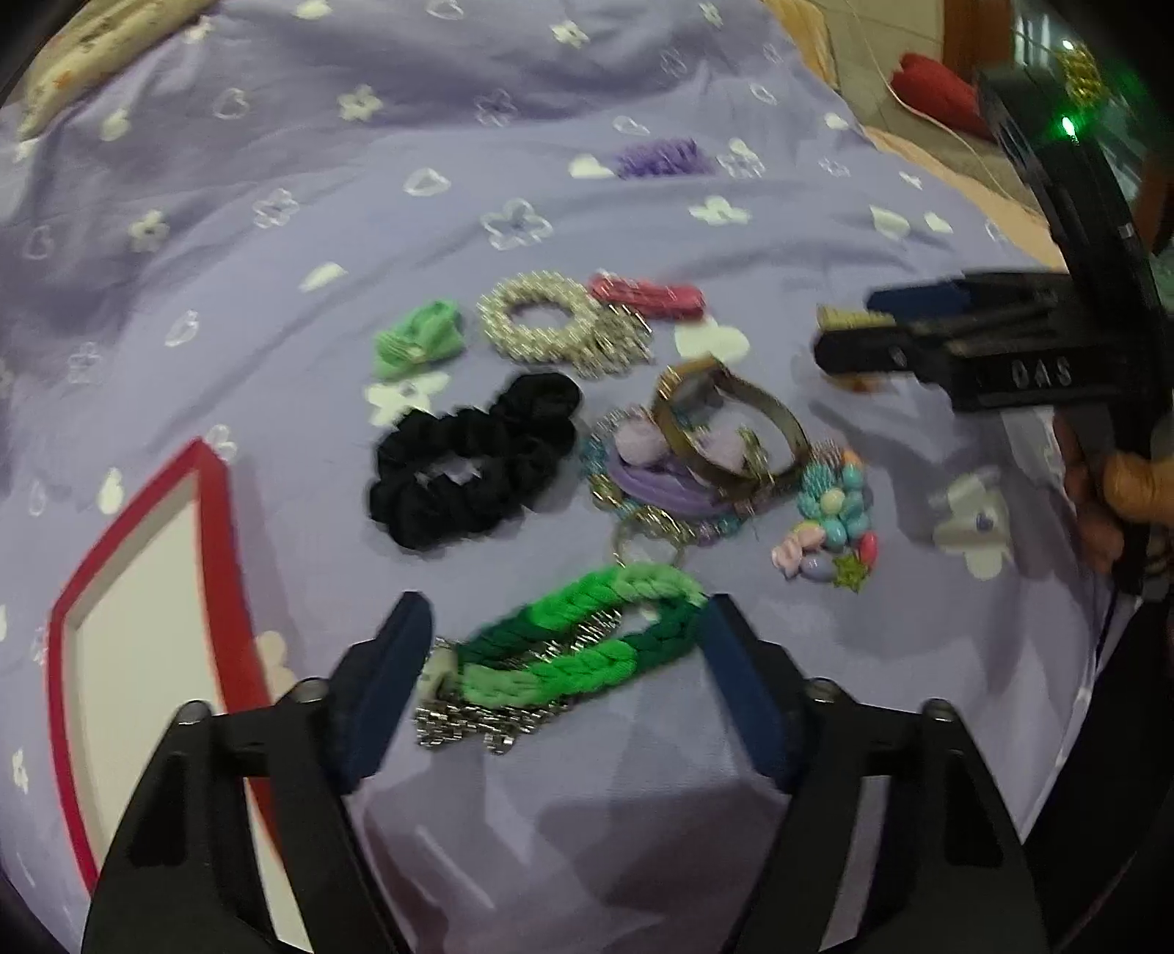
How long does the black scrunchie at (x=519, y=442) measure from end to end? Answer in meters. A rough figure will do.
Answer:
0.08
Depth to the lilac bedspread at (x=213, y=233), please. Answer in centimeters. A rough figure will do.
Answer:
28
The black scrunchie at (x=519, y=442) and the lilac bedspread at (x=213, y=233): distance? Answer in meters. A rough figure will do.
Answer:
0.40
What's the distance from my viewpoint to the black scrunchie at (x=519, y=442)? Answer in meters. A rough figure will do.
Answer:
0.16
